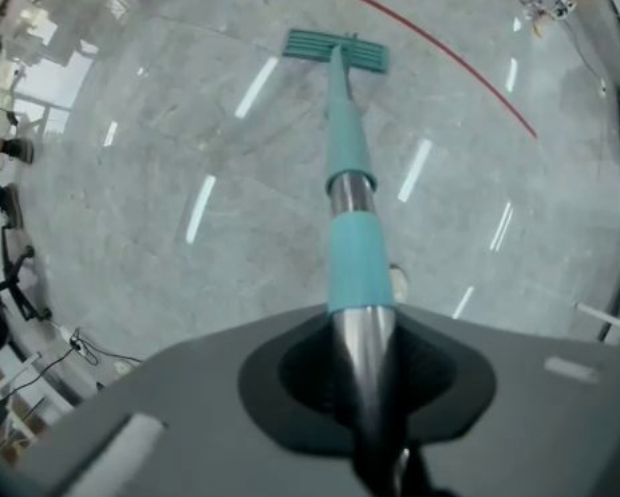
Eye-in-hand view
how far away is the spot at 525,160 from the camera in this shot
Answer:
about 52.2 cm
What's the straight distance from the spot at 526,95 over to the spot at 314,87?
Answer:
about 104.1 cm
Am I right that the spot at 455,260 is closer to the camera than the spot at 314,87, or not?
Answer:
no
